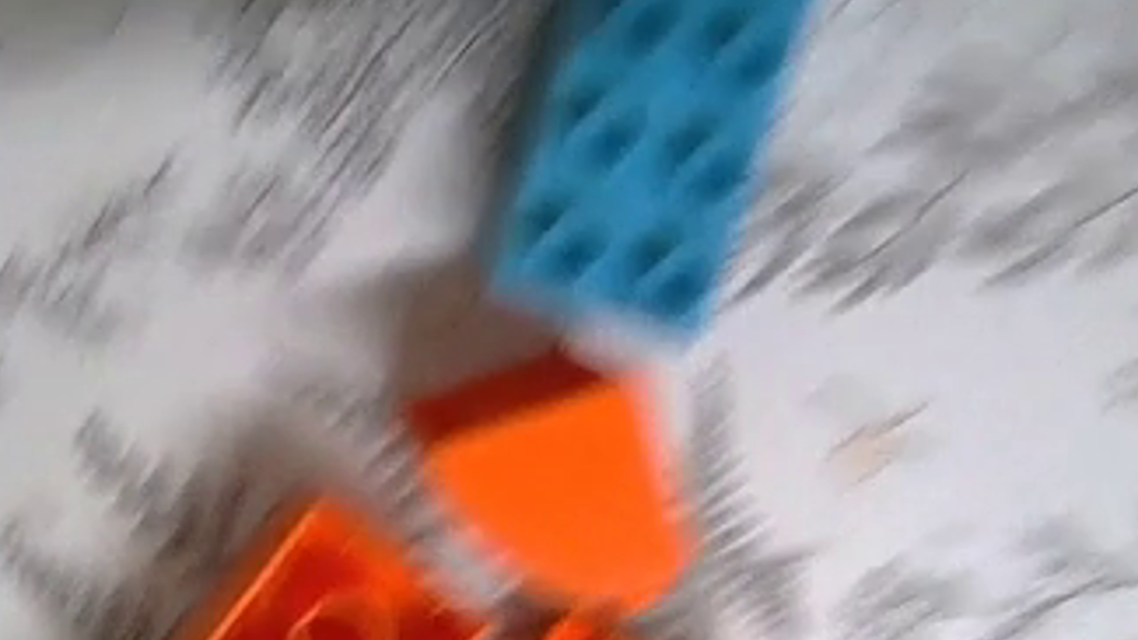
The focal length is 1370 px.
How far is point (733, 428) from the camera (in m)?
0.217
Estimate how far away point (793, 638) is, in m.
0.225
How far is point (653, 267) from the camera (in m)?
0.188
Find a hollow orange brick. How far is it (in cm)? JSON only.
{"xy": [547, 459], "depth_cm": 18.1}
